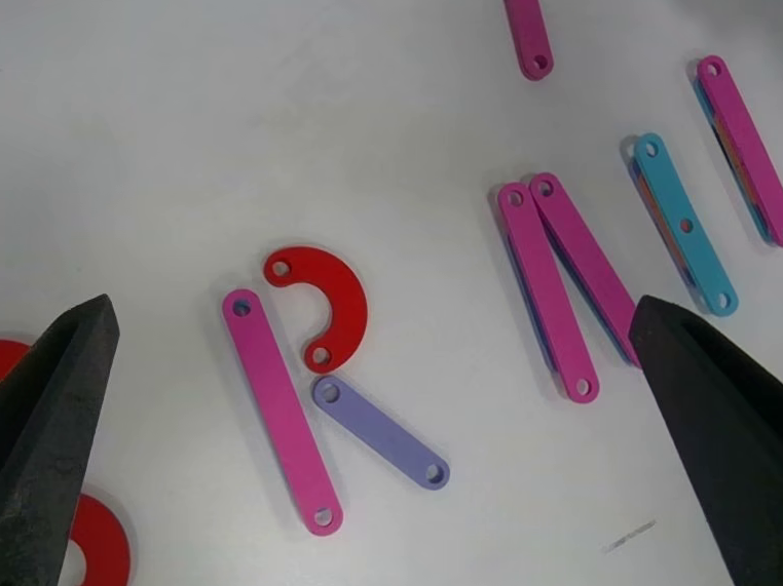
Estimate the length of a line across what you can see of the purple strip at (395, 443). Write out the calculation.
Real span ~ 9.0 cm
Opposite edges: (315, 381), (446, 484)
Apparent span = sqrt((446 - 315)**2 + (484 - 381)**2) = 167 px
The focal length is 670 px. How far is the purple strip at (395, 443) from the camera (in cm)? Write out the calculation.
Depth = focal length * real span / apparent span = 670 * 9.0 / 167 = 36.1 cm
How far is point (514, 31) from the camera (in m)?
0.391
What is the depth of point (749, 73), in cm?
42.6
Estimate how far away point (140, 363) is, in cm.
33.5
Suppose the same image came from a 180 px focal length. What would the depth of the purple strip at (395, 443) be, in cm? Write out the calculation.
Depth = focal length * real span / apparent span = 180 * 9.0 / 167 = 9.7 cm
